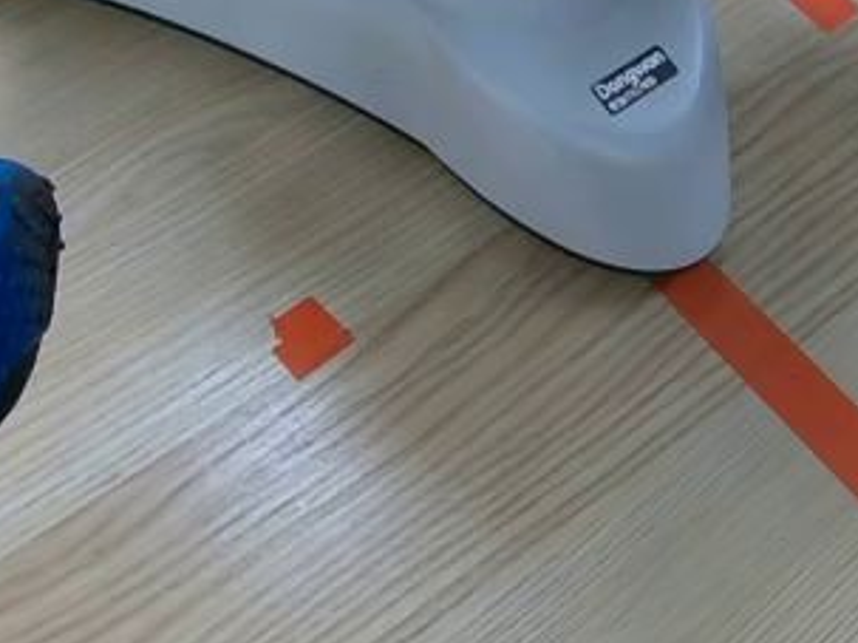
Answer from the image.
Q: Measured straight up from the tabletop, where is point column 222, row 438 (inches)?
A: 0.0 inches
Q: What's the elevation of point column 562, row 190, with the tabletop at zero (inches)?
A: 1.5 inches
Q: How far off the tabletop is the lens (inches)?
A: 11.3 inches
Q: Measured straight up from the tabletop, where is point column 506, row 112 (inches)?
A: 2.1 inches
